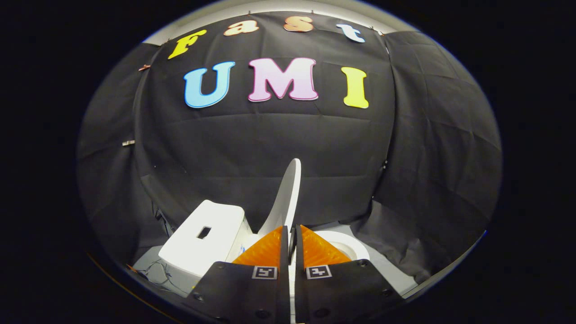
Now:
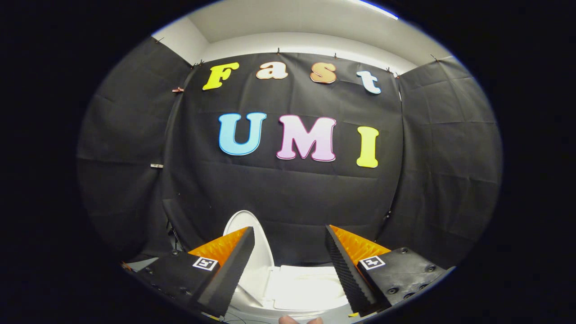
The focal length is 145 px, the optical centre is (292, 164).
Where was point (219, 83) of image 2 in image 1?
[185, 49]
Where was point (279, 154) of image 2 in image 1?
[251, 96]
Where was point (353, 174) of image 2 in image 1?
[341, 114]
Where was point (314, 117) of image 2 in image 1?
[290, 58]
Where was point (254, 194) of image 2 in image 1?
[228, 147]
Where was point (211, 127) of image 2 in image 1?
[176, 87]
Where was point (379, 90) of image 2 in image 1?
[362, 40]
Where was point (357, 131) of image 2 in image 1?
[341, 71]
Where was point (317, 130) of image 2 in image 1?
[293, 69]
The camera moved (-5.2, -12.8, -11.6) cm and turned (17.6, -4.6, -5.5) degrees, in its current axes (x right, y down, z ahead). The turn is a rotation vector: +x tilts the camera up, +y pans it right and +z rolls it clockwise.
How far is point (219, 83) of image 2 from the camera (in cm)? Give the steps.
Match in image 1: (185, 49)
Lens distortion: too large to triangulate
Depth ~ 88.3 cm
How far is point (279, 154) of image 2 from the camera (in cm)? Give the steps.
Match in image 1: (251, 96)
Lens distortion: too large to triangulate
Depth ~ 91.0 cm
